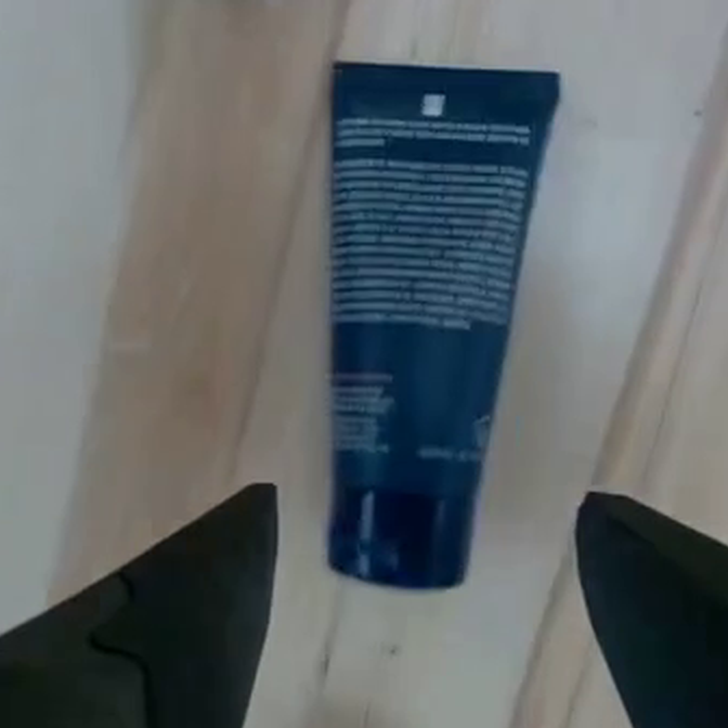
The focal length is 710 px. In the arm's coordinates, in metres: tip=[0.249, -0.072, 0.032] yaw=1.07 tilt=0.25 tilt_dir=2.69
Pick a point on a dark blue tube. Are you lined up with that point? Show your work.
Dark blue tube: at (412, 321)
Going straight down, the gripper lands at: (420, 483)
Error right in the image: about -0.001 m
Error up in the image: about 0.029 m
Image right, in the arm's axes = (cos(yaw), sin(yaw)) = (cos(1.07), sin(1.07)) = (0.480, 0.877)
Image up, in the arm's axes = (-sin(yaw), cos(yaw)) = (-0.877, 0.480)
Move = error right * image right + error up * image up = -0.001 * (0.480, 0.877) + 0.029 * (-0.877, 0.480) = (-0.026, 0.013) m
New position = tip + move = (0.249, -0.072) + (-0.026, 0.013) = (0.223, -0.059) m
Distance to move = sqrt((-0.026)^2 + 0.013^2) = 0.029 m
Lined up (within 0.02 m)? 0.029 >= 0.02, so no
